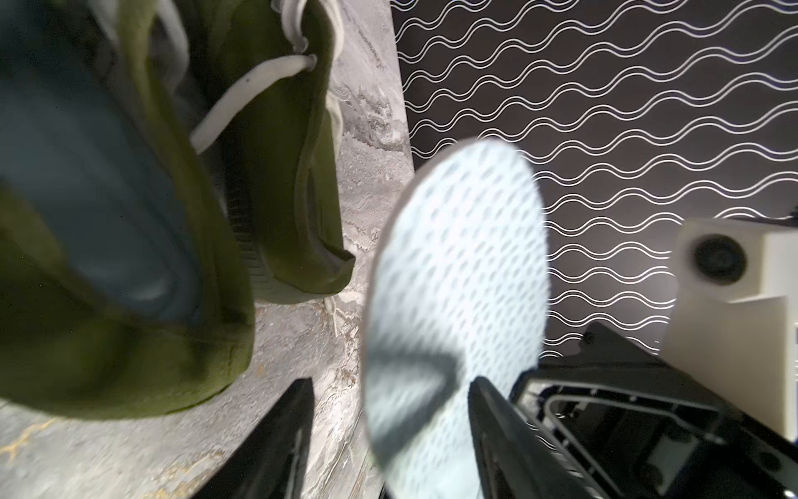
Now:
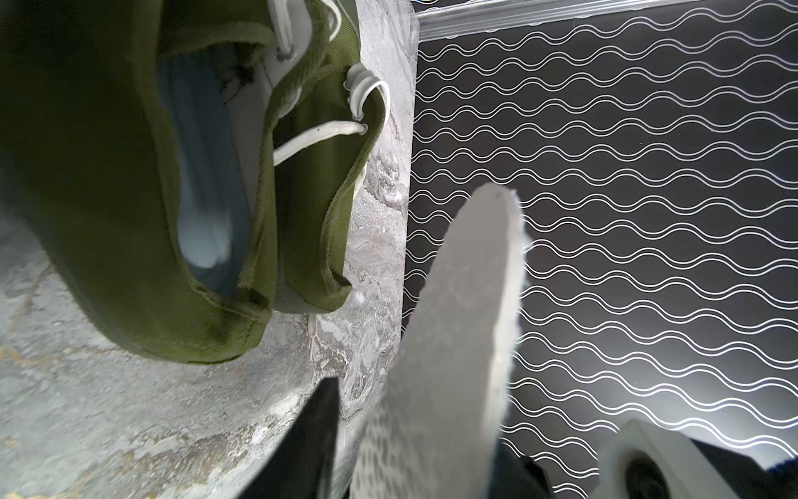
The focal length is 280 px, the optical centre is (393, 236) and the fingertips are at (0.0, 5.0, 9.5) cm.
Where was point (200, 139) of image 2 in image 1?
[91, 138]
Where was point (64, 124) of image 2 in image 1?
out of view
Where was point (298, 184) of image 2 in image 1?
[250, 160]
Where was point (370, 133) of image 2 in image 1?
[322, 66]
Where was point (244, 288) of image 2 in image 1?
[211, 309]
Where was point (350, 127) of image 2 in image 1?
[292, 64]
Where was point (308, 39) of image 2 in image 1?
out of view
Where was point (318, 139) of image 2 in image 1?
[253, 95]
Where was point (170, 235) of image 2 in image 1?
[67, 287]
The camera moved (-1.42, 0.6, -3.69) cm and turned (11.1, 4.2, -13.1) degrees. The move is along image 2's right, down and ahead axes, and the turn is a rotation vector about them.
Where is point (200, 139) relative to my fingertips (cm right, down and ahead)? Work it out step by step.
Same point in image 1: (91, 138)
Lens distortion: small
Without the rotation = (91, 138) rotated by (-11.1, -4.2, 13.1) degrees = (93, 123)
Parallax in x = 93 - 200 = -107 px
Pixels from centre = 93 - 393 = -300 px
Depth = (focal length * move right - pixels from centre * move ahead) / parallax = (280 * (-1.42) - (-300) * (-3.69)) / (-107) = (-397.6 - 1107) / (-107) = -1504.6 / (-107) = 14.1 cm
Right of the camera ~ -9.7 cm
Down from the camera ~ -4.6 cm
Offset = (right, down, depth) - fingertips = (-9.7, -4.6, 14.1) - (0.0, 5.0, 9.5) = (-9.7, -9.6, 4.6) cm
Between the fingers? no
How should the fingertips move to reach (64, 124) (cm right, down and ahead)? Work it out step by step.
Same point in image 1: out of view, so can't triangulate
Depth ~ 8.4 cm
Right of the camera ~ -9.9 cm
Down from the camera ~ -3.1 cm
Offset = (right, down, depth) - fingertips = (-9.9, -3.1, 8.4) - (0.0, 5.0, 9.5) = (-9.9, -8.1, -1.1) cm
Between the fingers? no
